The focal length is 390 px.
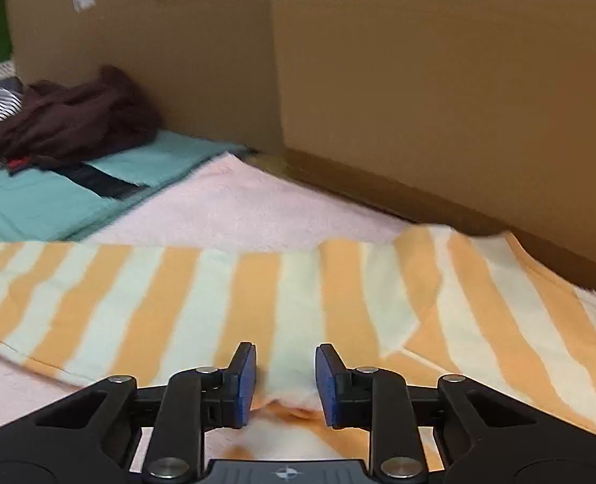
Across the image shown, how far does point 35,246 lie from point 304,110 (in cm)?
24.8

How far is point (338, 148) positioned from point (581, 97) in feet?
0.66

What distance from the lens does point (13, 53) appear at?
0.80m

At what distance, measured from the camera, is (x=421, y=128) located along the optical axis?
10.47 inches

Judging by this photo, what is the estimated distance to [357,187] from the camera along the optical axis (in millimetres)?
332

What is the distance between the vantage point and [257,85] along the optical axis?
15.01 inches

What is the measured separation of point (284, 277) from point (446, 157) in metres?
0.15

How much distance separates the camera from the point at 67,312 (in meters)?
0.20

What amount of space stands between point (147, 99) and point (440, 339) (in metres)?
0.51

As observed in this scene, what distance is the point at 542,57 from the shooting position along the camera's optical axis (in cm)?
18.4

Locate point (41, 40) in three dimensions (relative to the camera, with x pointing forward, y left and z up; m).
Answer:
(0.642, 0.557, 0.448)

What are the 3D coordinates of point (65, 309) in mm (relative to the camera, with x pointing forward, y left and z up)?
(200, 137, -39)

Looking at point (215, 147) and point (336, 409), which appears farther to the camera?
point (215, 147)

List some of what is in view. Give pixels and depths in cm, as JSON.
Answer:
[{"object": "orange striped garment", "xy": [187, 292], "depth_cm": 19.7}]

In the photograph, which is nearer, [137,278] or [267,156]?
[137,278]

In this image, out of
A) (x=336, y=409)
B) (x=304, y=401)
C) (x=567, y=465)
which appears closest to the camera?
(x=567, y=465)

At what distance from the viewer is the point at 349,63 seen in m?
0.27

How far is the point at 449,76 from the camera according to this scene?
231 mm
